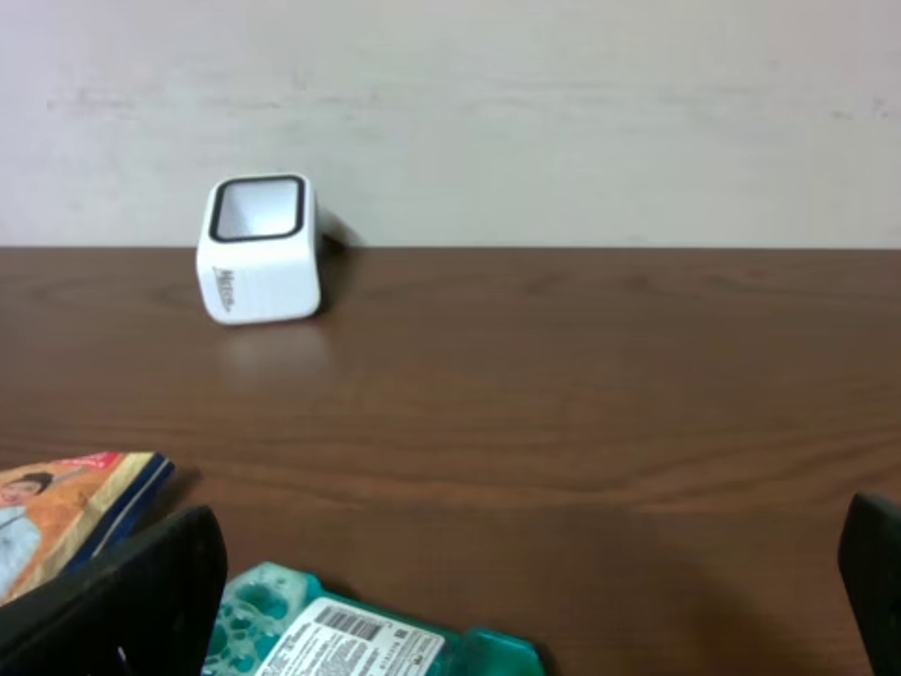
1. Quick check: fingertips to the snack bag located at (21, 522), along the approach axis, how far, in centimeters?
11.7 cm along the approach axis.
2. Please report the left/right offset of the snack bag located at (21, 522) from the gripper. Report lengths in centimeters.
Estimate: 20.3 cm to the left.
